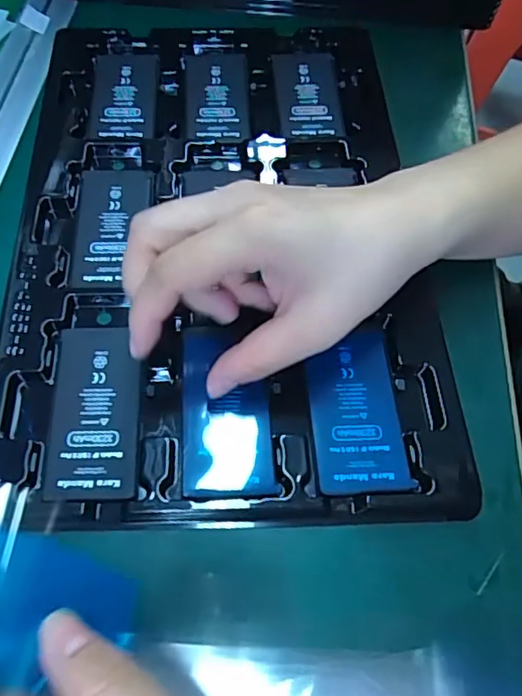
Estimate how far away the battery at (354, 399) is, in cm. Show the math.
Endpoints: (368, 323), (406, 492)
True size ≈ 8.6 cm
Apparent size = √((406 − 368)² + (492 − 323)²) = 173 px
Focal length ≈ 550 px
Distance = focal length × true size / apparent size = 550 × 8.6 / 173 = 27.3 cm
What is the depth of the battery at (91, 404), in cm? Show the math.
Endpoints: (96, 328), (88, 501)
True size ≈ 8.3 cm
Apparent size = √((96 − 88)² + (501 − 328)²) = 173 px
Distance = focal length × true size / apparent size = 550 × 8.3 / 173 = 26.4 cm
